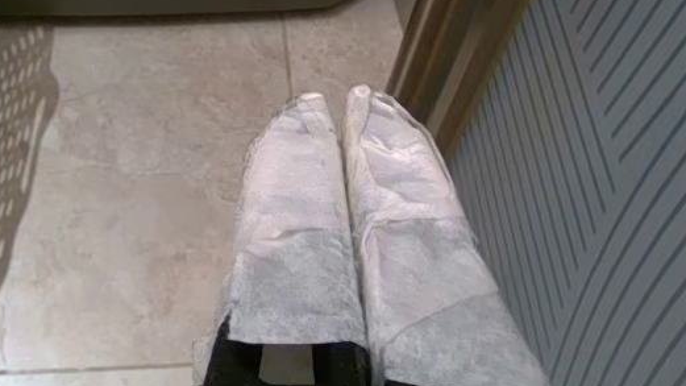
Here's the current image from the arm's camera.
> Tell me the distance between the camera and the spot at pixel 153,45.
89.7 cm
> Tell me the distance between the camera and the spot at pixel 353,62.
93.0 cm
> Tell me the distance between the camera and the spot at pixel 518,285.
45.1 cm
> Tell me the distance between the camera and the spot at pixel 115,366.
71.3 cm
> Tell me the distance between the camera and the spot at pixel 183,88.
87.3 cm
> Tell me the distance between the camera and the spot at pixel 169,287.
76.0 cm
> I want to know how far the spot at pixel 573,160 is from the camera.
38.7 cm
